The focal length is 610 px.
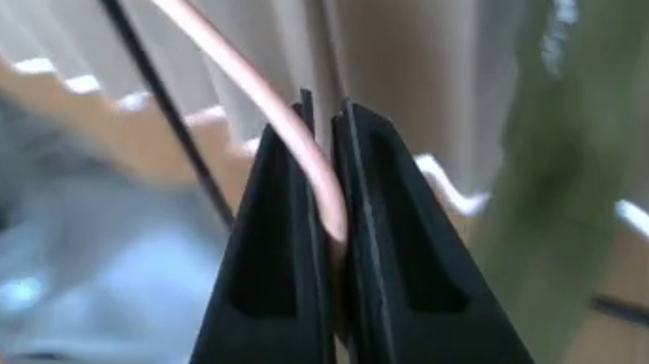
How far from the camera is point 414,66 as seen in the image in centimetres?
92.4

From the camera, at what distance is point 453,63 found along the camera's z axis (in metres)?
0.899

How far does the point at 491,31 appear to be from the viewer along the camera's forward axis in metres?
0.820

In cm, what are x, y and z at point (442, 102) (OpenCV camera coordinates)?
(18.8, -12.8, 99.9)

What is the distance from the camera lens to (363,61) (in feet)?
3.160

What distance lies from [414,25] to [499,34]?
0.369ft

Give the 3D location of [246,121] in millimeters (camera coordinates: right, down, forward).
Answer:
(-154, -119, 1196)

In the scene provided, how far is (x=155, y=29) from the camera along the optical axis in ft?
3.302

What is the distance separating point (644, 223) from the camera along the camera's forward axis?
1.085m

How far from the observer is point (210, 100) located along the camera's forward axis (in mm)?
1204

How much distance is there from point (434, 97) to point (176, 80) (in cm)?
48.3

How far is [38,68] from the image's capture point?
1.273 meters

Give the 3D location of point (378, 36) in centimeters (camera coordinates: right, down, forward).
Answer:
(7.7, -21.0, 88.3)

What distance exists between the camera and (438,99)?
0.987 meters
